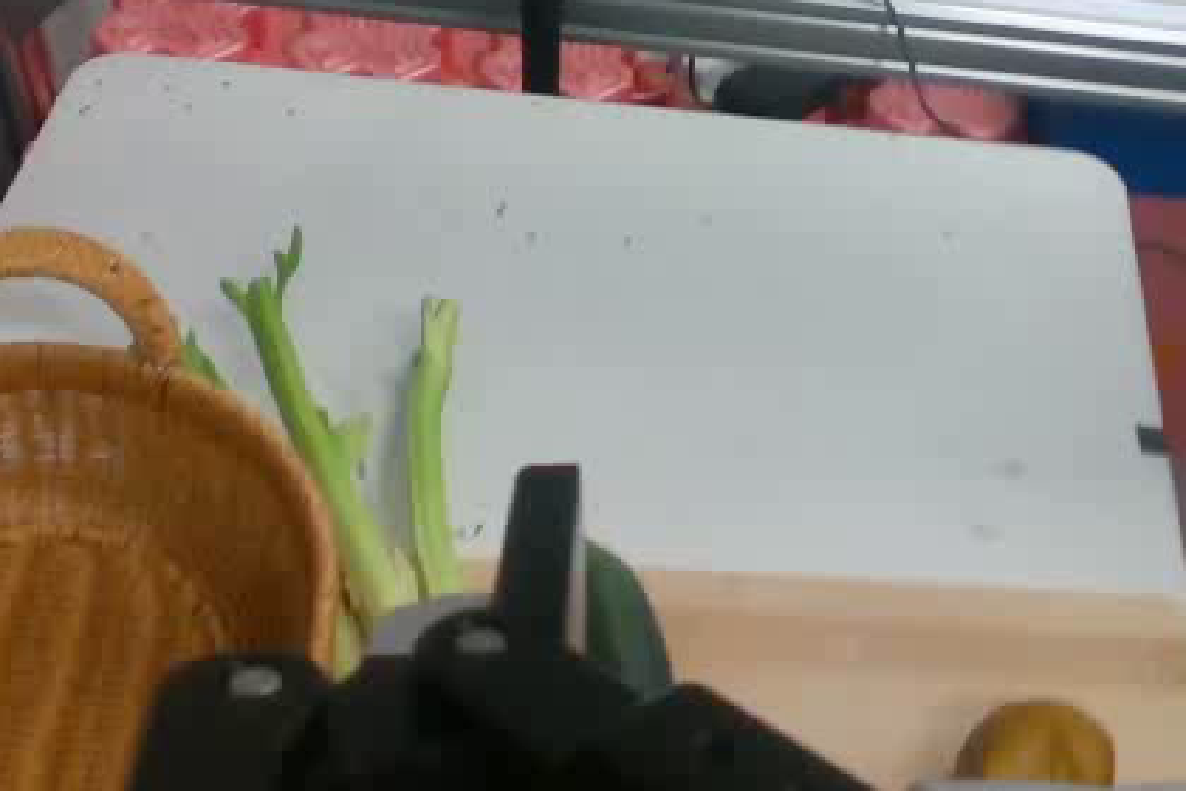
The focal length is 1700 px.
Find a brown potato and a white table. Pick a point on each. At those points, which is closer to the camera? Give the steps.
Brown potato: at (1034, 750), depth ≈ 60.4 cm
White table: at (837, 351), depth ≈ 80.5 cm
Compare the depths: 60.4 < 80.5
Answer: brown potato
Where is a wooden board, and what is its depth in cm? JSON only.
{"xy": [893, 648], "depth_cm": 69.6}
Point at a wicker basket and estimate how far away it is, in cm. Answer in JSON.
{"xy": [1, 549], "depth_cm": 69.9}
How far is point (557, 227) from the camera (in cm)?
85.3
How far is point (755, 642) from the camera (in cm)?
69.3
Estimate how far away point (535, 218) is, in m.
0.86
